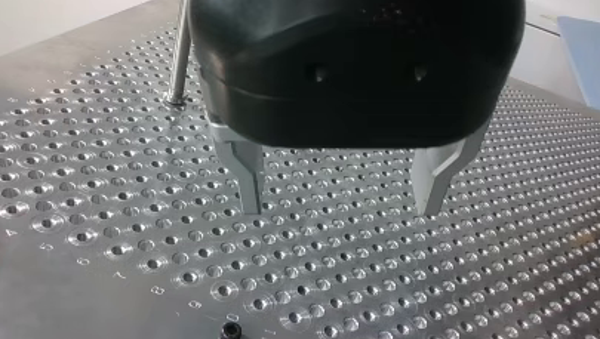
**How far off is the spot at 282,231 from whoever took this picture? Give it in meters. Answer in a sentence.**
Seen from the camera, the spot at 282,231 lies at a depth of 0.289 metres.

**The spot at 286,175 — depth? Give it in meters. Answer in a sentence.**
The camera is separated from the spot at 286,175 by 0.342 metres.

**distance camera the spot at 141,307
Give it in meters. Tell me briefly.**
The camera depth at the spot at 141,307 is 0.216 metres.

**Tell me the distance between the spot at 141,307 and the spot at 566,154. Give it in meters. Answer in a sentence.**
The segment joining the spot at 141,307 and the spot at 566,154 has a length of 0.528 metres.

